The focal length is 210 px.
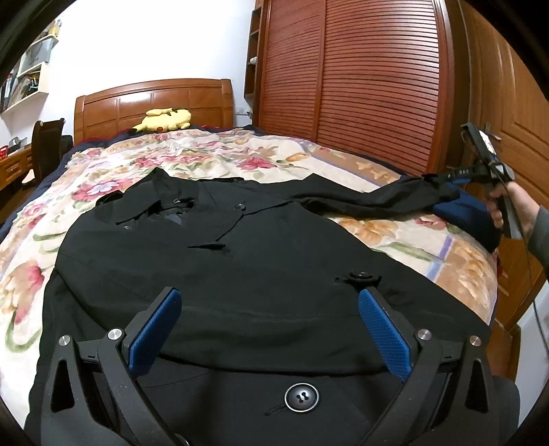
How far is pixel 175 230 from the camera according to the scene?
30.5 centimetres

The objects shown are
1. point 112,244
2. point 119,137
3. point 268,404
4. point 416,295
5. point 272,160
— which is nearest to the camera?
point 268,404

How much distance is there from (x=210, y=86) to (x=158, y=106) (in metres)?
0.482

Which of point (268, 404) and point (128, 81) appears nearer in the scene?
point (268, 404)

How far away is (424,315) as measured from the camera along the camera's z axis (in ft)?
0.551

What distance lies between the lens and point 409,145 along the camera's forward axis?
2.216 ft

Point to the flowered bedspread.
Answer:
(213, 154)

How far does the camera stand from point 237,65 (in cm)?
149.8

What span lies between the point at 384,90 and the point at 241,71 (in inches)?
56.88

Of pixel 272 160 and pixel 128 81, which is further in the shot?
pixel 128 81

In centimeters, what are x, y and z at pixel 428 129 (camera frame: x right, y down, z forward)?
(60.6, -39.0, 57.9)

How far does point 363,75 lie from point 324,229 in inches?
34.87

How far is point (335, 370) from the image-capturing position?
0.124m

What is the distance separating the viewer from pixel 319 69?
909 millimetres

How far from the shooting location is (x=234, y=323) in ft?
0.506

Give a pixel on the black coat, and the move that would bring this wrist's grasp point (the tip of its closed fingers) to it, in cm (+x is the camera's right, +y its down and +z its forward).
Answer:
(213, 268), offset (-6.3, 0.6, 9.7)

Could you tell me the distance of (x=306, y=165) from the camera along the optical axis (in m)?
0.678

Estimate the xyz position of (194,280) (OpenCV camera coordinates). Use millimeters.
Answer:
(-79, 51, 208)

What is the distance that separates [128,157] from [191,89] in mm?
1005
